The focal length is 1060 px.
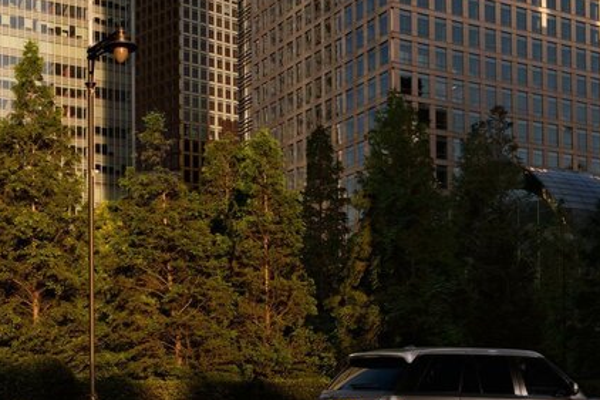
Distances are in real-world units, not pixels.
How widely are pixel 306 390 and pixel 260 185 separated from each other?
734cm

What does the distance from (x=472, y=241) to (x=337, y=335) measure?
802cm

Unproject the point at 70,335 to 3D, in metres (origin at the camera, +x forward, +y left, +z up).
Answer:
(29.91, 6.48, -3.82)

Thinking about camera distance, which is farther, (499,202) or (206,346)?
(499,202)

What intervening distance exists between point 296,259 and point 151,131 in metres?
6.54

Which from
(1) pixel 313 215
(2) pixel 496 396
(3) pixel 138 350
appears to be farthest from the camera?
(1) pixel 313 215

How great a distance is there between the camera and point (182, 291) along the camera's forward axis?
32437 mm

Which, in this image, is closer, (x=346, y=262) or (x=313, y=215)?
(x=346, y=262)

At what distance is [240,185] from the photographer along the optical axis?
34.8 metres

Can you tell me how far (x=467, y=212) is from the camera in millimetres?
45292

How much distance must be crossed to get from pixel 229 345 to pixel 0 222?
26.1 ft

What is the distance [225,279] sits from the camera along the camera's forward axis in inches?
1369

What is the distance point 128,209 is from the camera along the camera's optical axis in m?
33.1

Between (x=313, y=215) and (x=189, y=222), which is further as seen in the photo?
(x=313, y=215)

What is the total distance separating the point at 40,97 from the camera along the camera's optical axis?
104 feet

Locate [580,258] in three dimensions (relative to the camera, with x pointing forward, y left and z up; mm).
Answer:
(45919, -12281, -2548)

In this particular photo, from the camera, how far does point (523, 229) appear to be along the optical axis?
144 ft

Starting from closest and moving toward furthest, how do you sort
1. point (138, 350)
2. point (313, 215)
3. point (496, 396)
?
point (496, 396), point (138, 350), point (313, 215)

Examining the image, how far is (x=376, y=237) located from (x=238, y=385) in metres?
11.9

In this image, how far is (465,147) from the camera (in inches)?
1942

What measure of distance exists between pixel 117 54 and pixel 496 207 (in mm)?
24059

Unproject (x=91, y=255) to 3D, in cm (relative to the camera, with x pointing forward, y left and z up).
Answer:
(2355, 463, -123)

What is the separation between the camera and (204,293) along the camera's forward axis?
108ft
